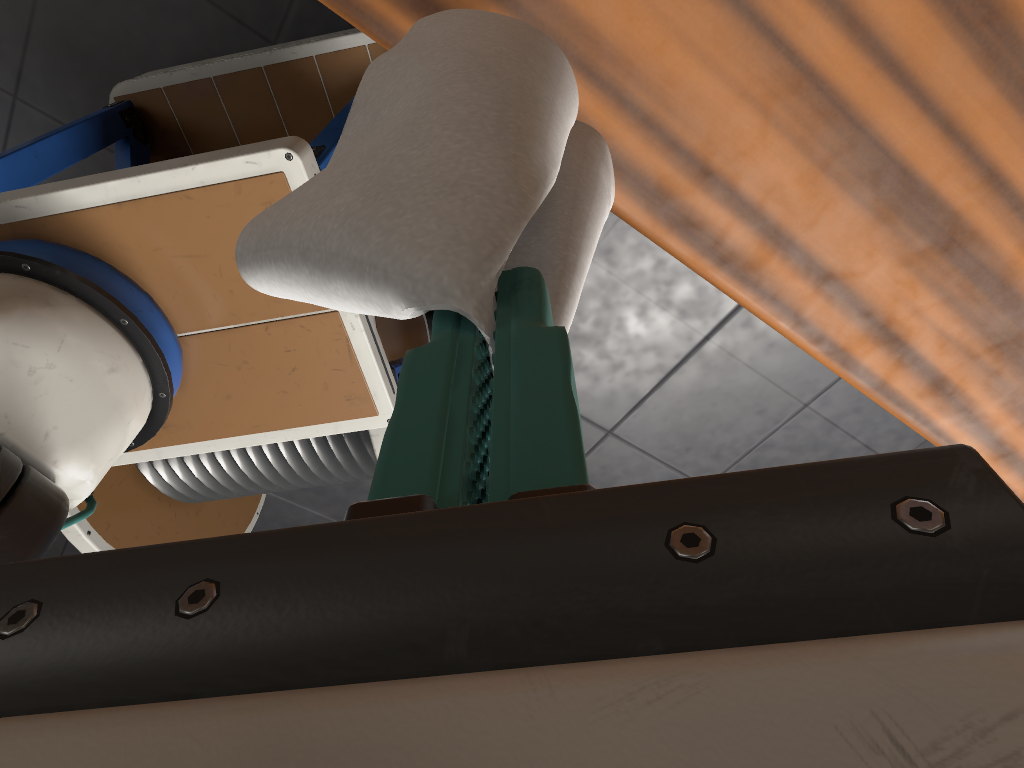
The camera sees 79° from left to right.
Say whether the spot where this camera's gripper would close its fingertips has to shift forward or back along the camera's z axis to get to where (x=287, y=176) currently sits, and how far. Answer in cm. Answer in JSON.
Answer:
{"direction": "forward", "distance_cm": 26.8}

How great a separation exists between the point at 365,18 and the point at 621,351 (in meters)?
1.162

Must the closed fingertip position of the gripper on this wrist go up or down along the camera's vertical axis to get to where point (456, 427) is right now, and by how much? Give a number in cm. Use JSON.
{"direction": "down", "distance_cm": 2.6}

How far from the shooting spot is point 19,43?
1.103 metres

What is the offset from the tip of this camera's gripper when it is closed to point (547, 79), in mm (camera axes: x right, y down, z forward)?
(17, -98, 86)

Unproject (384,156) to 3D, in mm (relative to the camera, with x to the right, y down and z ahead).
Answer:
(-35, -63, 172)

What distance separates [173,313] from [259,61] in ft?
2.293

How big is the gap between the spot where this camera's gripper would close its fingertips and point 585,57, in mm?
334

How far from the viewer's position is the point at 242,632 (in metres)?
0.060

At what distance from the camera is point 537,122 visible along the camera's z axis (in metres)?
0.191

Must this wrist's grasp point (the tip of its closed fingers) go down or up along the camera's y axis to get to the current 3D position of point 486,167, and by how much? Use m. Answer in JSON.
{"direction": "up", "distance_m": 0.036}

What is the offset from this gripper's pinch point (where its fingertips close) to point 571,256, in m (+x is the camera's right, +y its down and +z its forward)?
(0.023, -0.024, 0.054)

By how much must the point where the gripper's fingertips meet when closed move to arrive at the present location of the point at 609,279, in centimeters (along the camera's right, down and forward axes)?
(22.1, -21.4, 123.0)

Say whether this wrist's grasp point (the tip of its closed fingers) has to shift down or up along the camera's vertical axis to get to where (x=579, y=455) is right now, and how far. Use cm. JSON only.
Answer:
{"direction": "down", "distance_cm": 2.9}

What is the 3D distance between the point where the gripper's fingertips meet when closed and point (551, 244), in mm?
65

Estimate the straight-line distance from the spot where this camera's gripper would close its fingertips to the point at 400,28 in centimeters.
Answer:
33.7

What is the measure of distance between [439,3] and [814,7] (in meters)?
0.240

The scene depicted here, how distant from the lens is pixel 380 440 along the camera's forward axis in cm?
67.3

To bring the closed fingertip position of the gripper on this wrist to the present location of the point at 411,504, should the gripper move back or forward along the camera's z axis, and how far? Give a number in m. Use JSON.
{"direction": "back", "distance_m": 0.069}

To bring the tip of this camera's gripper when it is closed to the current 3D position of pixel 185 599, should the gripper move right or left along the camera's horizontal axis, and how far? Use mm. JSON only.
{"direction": "left", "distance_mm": 30}
